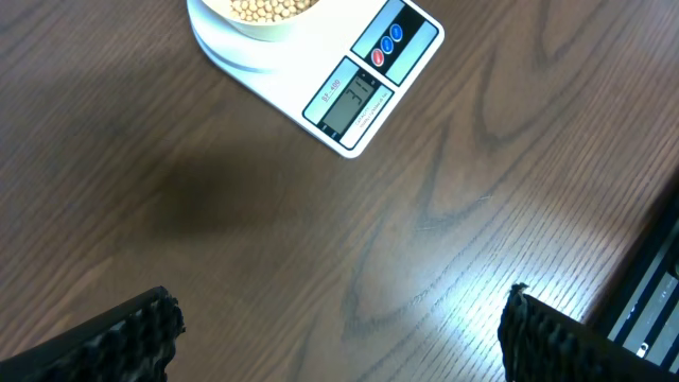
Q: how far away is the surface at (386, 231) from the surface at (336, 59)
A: About 0.160 m.
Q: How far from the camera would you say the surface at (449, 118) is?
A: About 0.321 m.
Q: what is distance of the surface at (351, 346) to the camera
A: About 0.299 m.
